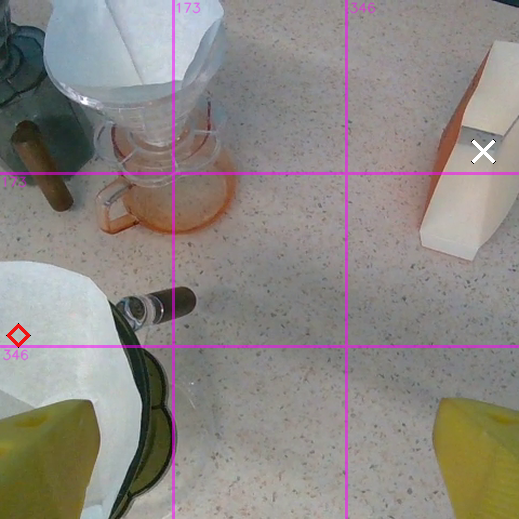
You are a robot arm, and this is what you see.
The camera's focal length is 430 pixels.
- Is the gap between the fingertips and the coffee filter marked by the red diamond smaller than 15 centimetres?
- yes
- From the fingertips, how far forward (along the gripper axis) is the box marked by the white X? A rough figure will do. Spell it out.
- thirty-five centimetres
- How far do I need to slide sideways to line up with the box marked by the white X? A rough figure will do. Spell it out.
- right twenty-one centimetres
